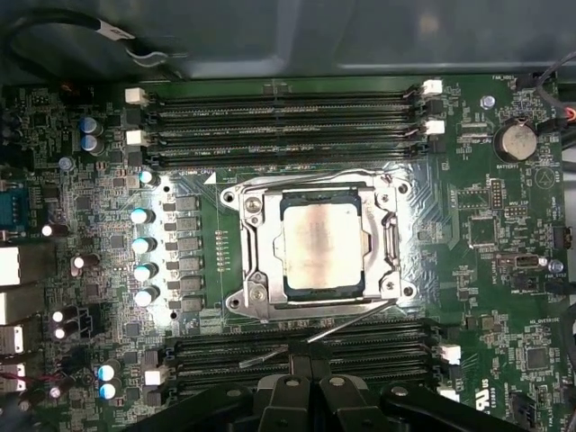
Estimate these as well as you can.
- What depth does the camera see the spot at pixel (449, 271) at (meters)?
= 0.199
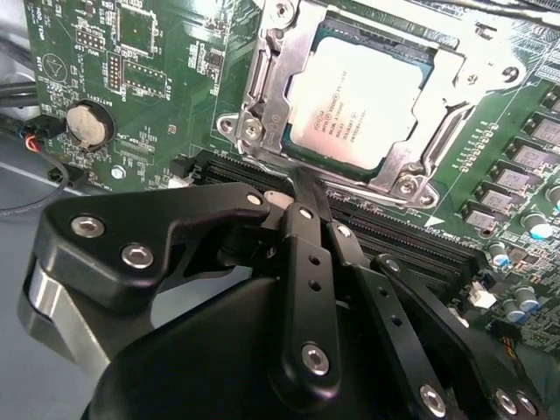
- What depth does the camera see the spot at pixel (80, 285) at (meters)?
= 0.068
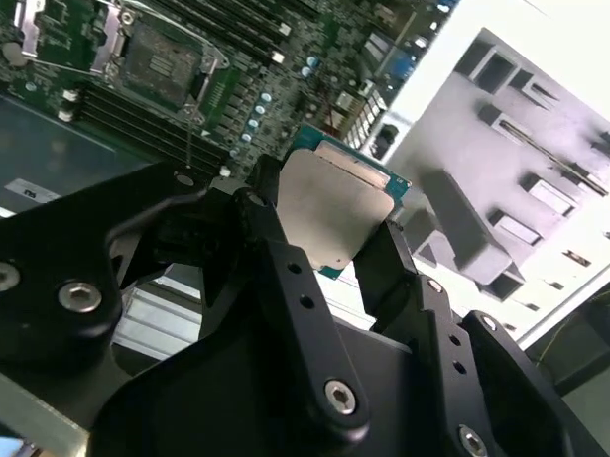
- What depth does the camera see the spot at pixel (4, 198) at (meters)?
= 0.260
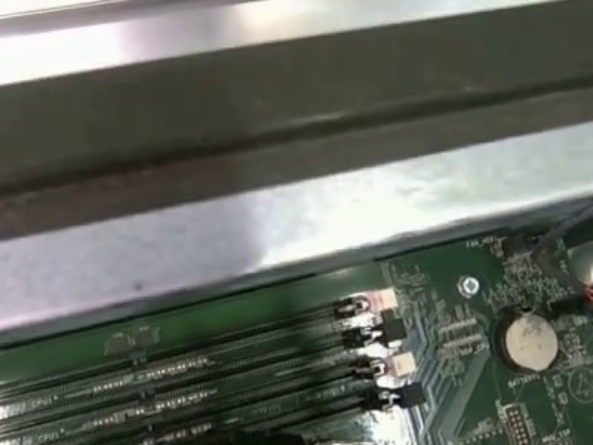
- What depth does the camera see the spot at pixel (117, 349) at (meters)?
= 0.183
